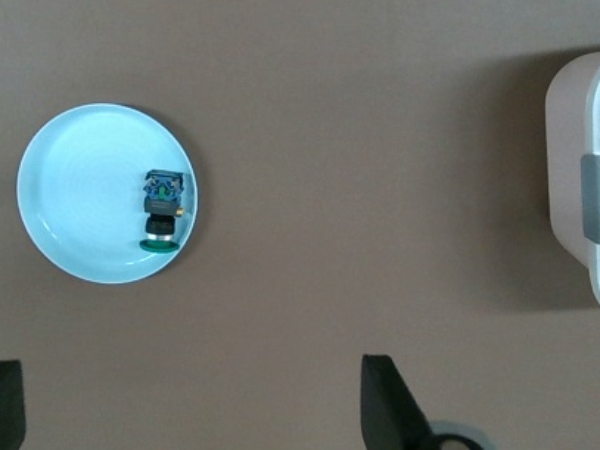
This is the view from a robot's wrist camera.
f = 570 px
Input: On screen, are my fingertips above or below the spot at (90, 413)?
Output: Above.
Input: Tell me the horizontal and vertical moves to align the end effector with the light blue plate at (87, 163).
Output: 5.4 inches left, then 0.5 inches up.
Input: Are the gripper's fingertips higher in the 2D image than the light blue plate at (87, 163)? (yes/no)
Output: No.
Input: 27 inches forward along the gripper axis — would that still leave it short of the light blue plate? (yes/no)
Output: No.
